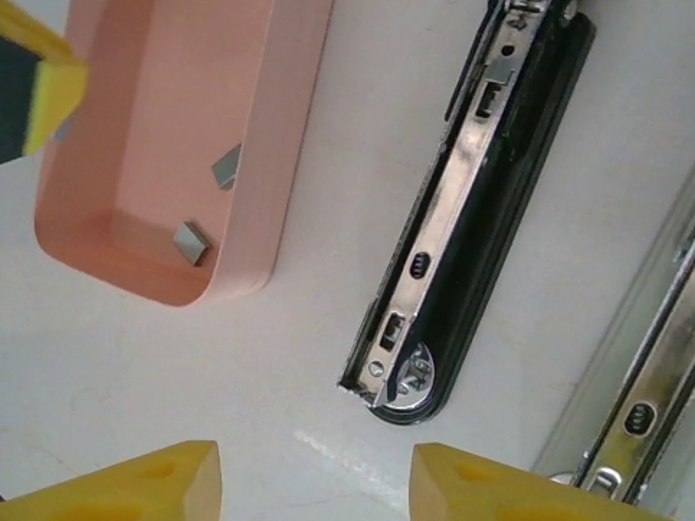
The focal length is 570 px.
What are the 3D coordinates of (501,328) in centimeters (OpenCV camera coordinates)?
(5.3, 2.4, 19.8)

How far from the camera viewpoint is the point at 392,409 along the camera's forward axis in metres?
0.207

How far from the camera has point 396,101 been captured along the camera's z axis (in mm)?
223

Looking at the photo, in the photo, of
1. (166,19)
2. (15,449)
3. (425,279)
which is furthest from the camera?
(15,449)

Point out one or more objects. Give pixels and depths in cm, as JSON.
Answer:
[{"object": "stapler", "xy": [484, 196], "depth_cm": 18.7}, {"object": "box", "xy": [278, 137], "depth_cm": 22.3}]

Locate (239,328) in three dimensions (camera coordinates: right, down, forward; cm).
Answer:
(-5.0, 3.1, 25.6)

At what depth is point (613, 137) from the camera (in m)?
0.185

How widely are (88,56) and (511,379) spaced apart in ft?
0.808

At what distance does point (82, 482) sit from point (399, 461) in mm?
159

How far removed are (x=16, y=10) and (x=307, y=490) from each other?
8.43 inches

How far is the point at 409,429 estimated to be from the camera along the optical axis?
213 mm

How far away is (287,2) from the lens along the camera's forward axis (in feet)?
0.677

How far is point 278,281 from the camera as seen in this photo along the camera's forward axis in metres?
0.247

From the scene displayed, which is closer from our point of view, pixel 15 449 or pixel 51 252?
pixel 51 252

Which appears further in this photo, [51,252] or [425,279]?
[51,252]

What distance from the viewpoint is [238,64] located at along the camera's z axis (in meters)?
0.263

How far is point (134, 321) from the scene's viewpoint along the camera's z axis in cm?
29.2

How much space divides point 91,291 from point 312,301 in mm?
152
